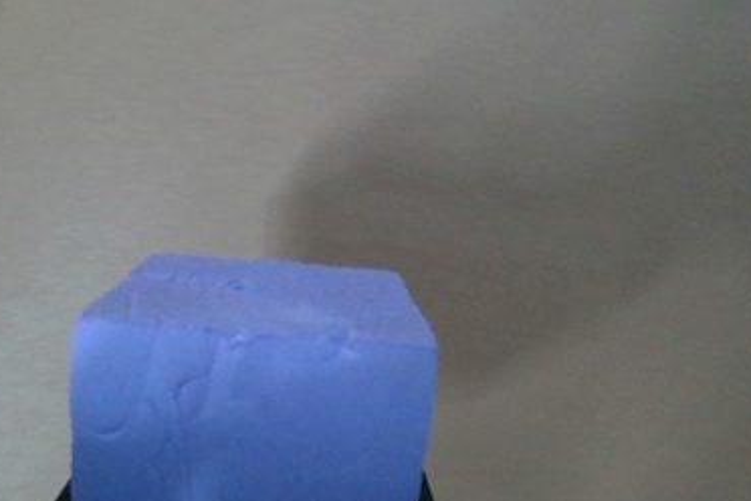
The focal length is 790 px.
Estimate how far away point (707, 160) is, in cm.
20.5
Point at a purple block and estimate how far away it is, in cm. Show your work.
Position in the image: (255, 396)
Edges: (75, 454), (421, 481)
Apparent span = √((421 - 75)² + (481 - 454)²) = 347 px
Real span ≈ 5.3 cm
Depth = focal length × real span / apparent span = 790 × 5.3 / 347 = 12.1 cm
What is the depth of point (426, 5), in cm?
20.9
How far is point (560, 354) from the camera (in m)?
0.219
